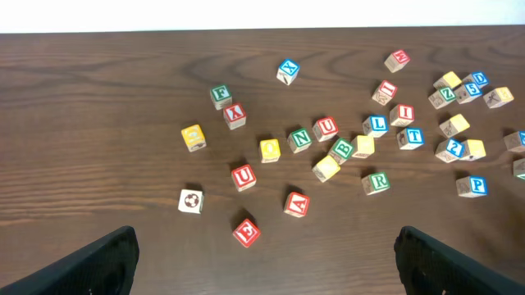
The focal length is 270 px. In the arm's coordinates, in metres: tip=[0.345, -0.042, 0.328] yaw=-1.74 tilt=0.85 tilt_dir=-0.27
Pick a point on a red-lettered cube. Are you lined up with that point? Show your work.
Red-lettered cube: at (247, 233)
Going straight down, the gripper lands at: (235, 252)
Gap right in the image ≈ 0.015 m
Gap up in the image ≈ 0.026 m
Image right, in the arm's axes = (cos(yaw), sin(yaw)) = (cos(-1.74), sin(-1.74)) = (-0.168, -0.986)
Image up, in the arm's axes = (-sin(yaw), cos(yaw)) = (0.986, -0.168)
Move = gap right × image right + gap up × image up = 0.015 × (-0.168, -0.986) + 0.026 × (0.986, -0.168) = (0.023, -0.019) m
New position = tip + move = (0.345, -0.042) + (0.023, -0.019) = (0.368, -0.061) m
Distance to move = √(0.023² + (-0.019)²) = 0.030 m
Lined up (within 0.02 m)? 0.030 ≥ 0.02, so no
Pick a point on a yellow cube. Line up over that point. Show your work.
Yellow cube: at (268, 147)
Going straight down, the gripper lands at: (235, 252)
Gap right in the image ≈ 0.045 m
Gap up in the image ≈ 0.161 m
Image right, in the arm's axes = (cos(yaw), sin(yaw)) = (cos(-1.74), sin(-1.74)) = (-0.168, -0.986)
Image up, in the arm's axes = (-sin(yaw), cos(yaw)) = (0.986, -0.168)
Move = gap right × image right + gap up × image up = 0.045 × (-0.168, -0.986) + 0.161 × (0.986, -0.168) = (0.151, -0.071) m
New position = tip + move = (0.345, -0.042) + (0.151, -0.071) = (0.496, -0.113) m
Distance to move = √(0.151² + (-0.071)²) = 0.167 m
Lined up before the move (within 0.02 m)? 0.167 ≥ 0.02, so no
